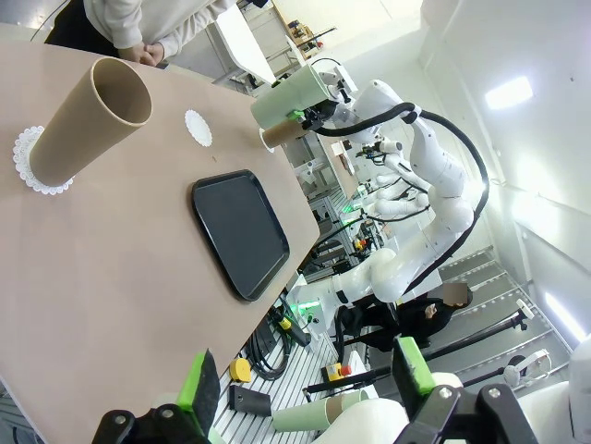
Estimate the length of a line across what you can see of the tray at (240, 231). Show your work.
Real size ≈ 26.5 cm
Edge pixels: (216, 176), (268, 284)
Apparent size = sqrt((268 - 216)^2 + (284 - 176)^2) = 120 px
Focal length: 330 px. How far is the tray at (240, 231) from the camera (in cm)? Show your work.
Depth = focal length * real size / apparent size = 330 * 26.5 / 120 = 72.9 cm
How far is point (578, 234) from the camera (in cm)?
236.3
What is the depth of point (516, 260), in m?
4.101
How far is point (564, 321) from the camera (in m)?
2.797
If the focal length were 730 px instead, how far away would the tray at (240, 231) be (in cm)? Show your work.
Depth = focal length * real size / apparent size = 730 * 26.5 / 120 = 161.2 cm
